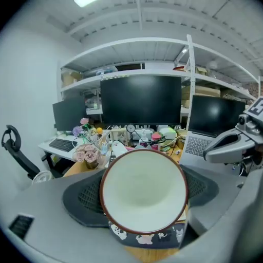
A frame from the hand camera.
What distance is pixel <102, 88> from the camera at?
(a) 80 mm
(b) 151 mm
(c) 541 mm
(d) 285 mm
(c)

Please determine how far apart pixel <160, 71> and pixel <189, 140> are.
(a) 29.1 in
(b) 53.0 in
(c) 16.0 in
(a)

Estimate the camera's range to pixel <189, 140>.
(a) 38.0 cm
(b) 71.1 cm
(a)

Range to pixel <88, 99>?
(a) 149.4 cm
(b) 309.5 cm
(a)

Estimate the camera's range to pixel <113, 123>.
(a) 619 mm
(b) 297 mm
(a)

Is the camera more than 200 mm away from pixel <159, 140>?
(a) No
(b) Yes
(b)

